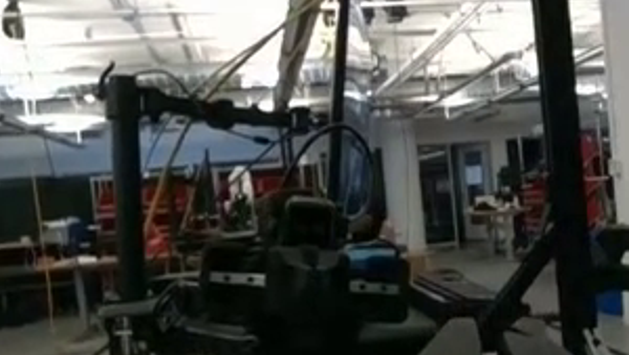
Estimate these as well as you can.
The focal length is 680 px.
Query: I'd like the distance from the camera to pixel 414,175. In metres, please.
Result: That's 4.74 meters.
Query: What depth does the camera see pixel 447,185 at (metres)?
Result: It's about 4.72 meters away.
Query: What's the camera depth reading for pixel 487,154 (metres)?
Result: It's roughly 4.71 meters from the lens.
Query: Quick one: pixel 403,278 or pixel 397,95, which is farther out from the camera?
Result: Probably pixel 397,95.
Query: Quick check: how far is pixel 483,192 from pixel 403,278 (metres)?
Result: Just about 4.21 meters.
